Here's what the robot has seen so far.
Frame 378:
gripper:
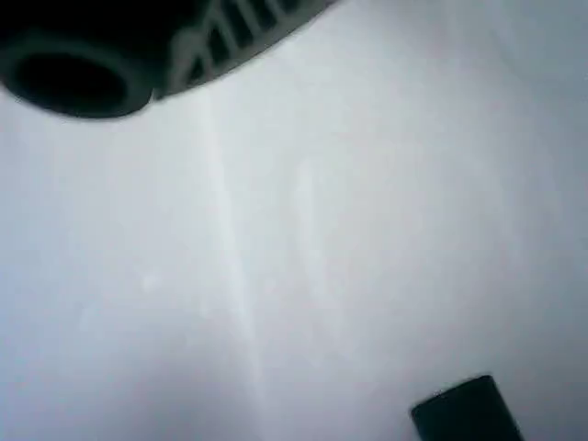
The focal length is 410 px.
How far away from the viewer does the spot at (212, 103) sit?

Estimated at 19.3 cm.

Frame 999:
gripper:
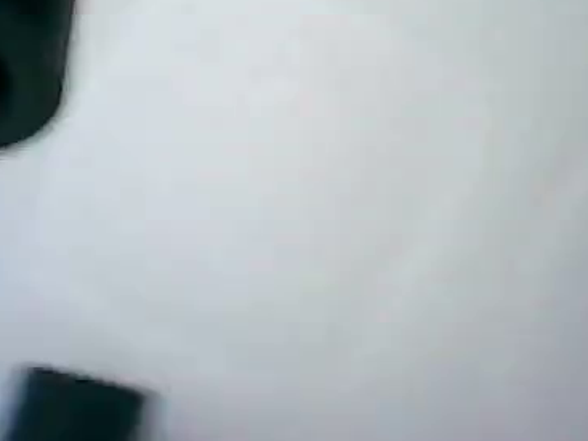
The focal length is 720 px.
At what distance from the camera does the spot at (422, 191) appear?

About 24.5 cm from the camera.

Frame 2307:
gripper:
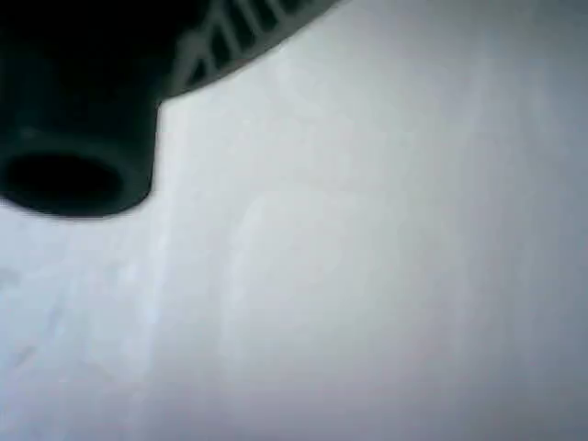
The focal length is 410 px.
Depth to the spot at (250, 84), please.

I'd estimate 20.0 cm.

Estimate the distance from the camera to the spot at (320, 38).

Roughly 19.4 cm.

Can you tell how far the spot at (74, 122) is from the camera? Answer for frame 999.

Approximately 23.6 cm.

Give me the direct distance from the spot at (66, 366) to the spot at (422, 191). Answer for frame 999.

Roughly 13.4 cm.

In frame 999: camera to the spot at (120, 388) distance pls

I'd say 25.5 cm.

